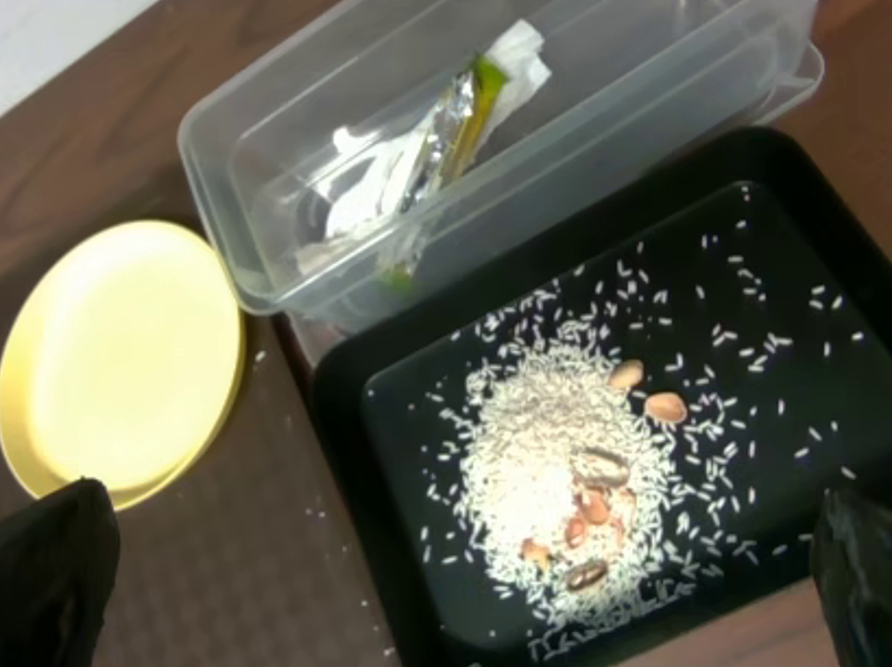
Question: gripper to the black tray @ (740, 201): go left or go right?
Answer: Right.

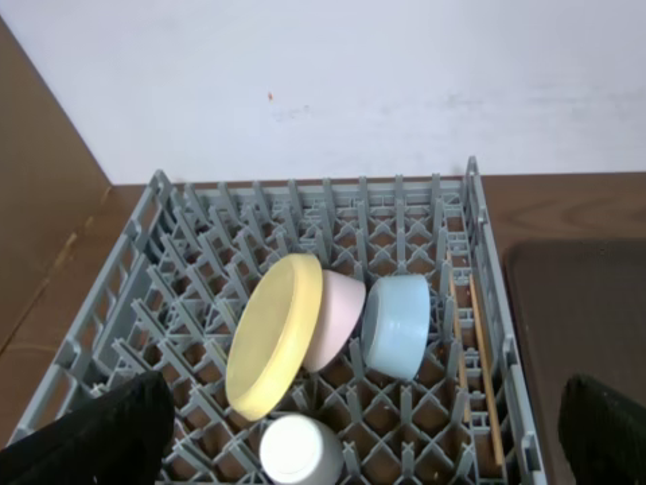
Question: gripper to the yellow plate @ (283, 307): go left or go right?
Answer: Left.

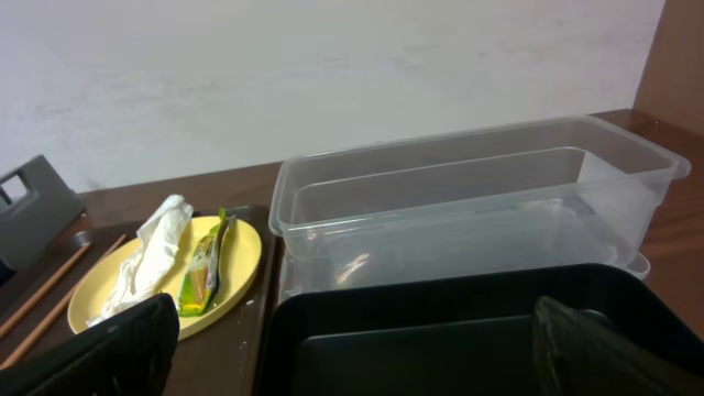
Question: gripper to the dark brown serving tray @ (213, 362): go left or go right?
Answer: Left.

